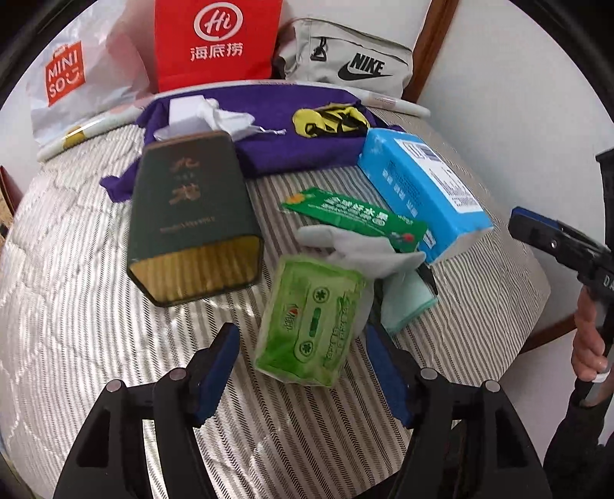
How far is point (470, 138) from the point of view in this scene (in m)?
0.480

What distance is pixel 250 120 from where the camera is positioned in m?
0.200

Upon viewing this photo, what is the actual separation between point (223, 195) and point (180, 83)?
393 mm

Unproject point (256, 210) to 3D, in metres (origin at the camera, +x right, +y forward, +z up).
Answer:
(-0.042, 0.209, 0.052)

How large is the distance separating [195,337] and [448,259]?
256 mm

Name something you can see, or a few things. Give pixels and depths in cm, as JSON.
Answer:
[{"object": "mint cloth", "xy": [407, 299], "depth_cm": 17.9}, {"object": "grey-white cloth", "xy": [365, 249], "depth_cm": 15.0}, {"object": "dark green tin", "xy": [192, 215], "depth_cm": 11.5}, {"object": "green tissue pack", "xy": [311, 326], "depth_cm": 12.9}, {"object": "purple cloth", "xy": [269, 115], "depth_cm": 30.0}, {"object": "flat green packet", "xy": [357, 217], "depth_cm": 19.1}]

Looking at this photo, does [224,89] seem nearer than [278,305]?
No

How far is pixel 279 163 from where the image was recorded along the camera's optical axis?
223 millimetres

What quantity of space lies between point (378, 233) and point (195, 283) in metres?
0.136

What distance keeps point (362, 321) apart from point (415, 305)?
0.050 metres

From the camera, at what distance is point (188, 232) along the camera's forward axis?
110 mm

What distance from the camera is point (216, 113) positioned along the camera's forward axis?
205 millimetres

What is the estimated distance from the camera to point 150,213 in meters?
0.112

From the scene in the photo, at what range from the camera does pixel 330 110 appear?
11.52 inches

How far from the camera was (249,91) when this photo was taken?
298 mm

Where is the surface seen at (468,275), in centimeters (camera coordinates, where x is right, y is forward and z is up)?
(19.3, 22.6, -0.9)

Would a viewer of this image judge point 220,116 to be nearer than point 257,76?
Yes

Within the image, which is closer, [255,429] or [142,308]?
[255,429]
